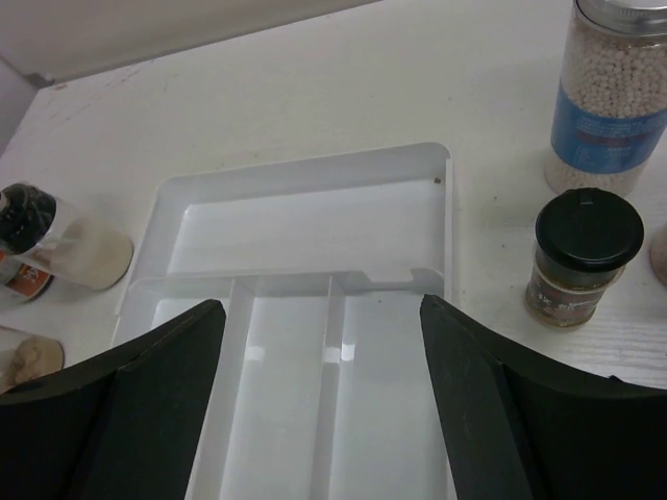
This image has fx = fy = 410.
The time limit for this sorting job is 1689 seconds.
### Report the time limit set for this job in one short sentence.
The time limit is 1689 seconds.

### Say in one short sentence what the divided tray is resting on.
The divided tray is on a white table.

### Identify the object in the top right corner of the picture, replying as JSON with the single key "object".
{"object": "clear jar of small white beads with a blue label"}

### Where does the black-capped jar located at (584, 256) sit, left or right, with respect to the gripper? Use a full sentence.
Relative to the end effector, the black-capped jar located at (584, 256) falls on the right.

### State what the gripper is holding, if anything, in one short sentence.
The gripper is not holding anything.

